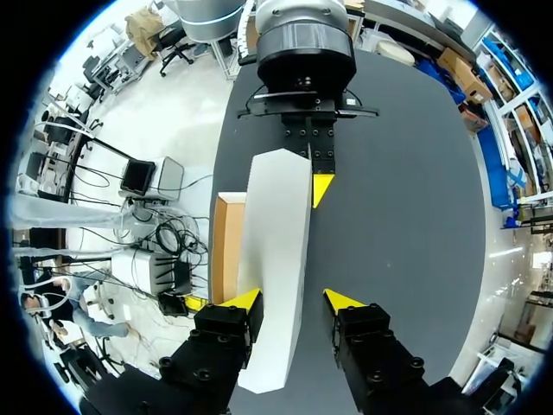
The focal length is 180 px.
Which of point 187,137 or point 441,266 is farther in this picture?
point 187,137

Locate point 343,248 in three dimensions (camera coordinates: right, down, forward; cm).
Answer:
(9.1, 4.6, 29.5)

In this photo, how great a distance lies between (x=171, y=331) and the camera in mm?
1034

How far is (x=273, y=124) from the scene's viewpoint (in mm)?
316

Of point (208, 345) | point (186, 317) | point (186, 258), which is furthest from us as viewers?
point (186, 317)

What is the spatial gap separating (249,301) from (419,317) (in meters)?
0.392

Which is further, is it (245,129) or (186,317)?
(186,317)

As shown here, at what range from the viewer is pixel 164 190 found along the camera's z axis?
0.819 m

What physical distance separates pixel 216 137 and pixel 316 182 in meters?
1.191

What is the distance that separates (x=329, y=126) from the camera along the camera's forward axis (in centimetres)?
15.1

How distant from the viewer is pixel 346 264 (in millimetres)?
293

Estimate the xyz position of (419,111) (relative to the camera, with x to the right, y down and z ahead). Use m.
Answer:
(0.337, -0.283, 0.317)

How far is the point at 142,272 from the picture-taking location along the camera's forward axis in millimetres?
730

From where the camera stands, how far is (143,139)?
3.721 ft

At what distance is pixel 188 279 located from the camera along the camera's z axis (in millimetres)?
934

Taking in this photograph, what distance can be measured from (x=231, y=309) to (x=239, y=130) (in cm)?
33.1

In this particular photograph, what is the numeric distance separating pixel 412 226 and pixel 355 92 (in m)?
0.318

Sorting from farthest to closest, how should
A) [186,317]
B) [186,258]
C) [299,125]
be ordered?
[186,317]
[186,258]
[299,125]

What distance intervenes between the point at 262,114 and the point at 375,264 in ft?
0.946

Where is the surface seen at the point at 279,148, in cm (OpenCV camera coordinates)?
(-1.8, -13.2, 31.1)

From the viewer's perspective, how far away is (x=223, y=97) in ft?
3.712

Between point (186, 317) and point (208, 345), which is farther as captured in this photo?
point (186, 317)

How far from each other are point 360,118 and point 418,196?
0.655 feet
